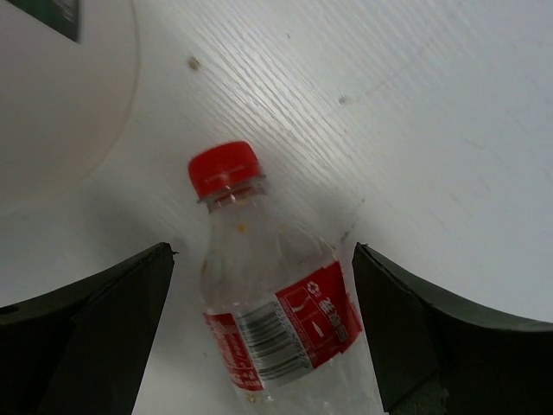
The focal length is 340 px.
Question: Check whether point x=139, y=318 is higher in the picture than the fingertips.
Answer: No.

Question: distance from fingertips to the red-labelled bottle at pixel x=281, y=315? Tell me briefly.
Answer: About 3.4 cm.

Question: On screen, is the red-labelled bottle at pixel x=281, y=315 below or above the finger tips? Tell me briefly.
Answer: The red-labelled bottle at pixel x=281, y=315 appears below the finger tips in the photo.

